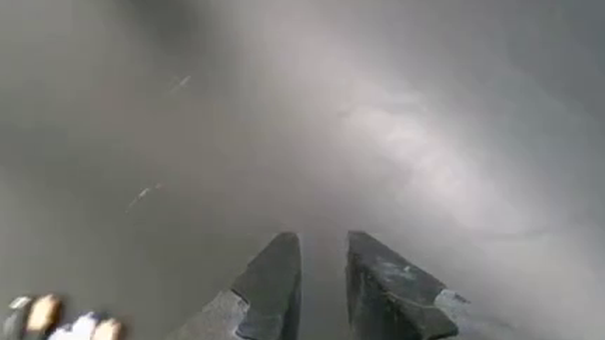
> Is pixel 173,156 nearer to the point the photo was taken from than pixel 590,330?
nope
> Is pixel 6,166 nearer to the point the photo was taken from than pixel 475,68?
nope
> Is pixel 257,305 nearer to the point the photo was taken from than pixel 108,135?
yep
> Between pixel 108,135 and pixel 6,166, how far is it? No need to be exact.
about 7 centimeters
